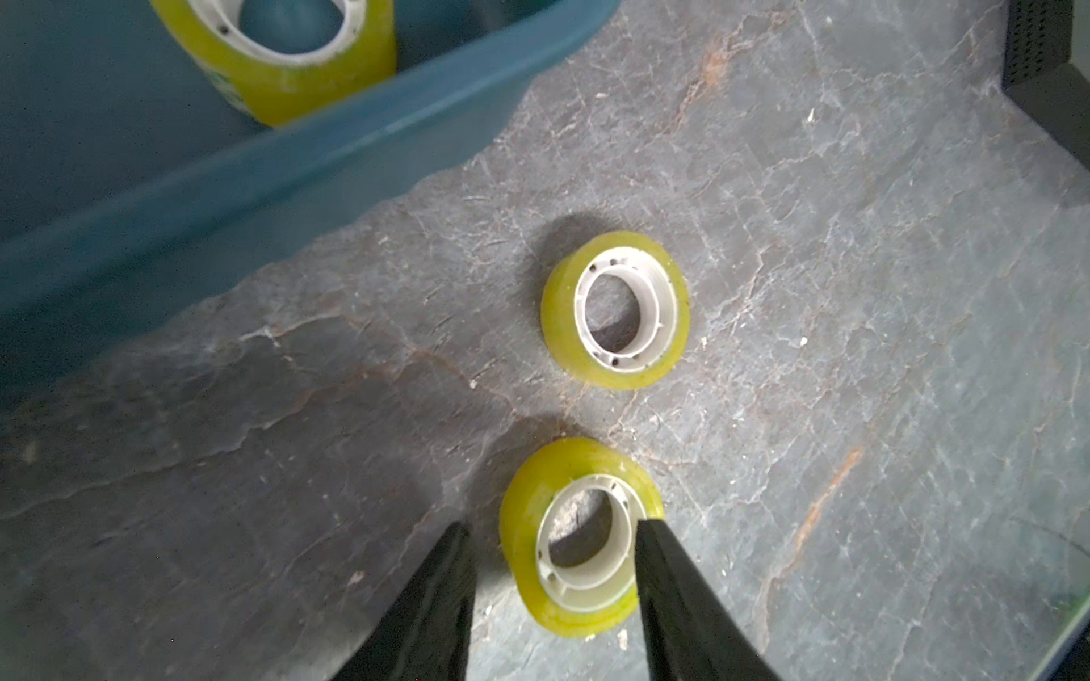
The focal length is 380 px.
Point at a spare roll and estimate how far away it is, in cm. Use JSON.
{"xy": [557, 318], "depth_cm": 11.5}
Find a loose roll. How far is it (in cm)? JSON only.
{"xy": [534, 501], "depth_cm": 10.7}
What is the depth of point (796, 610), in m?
0.156
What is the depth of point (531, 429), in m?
0.122
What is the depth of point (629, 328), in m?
0.135
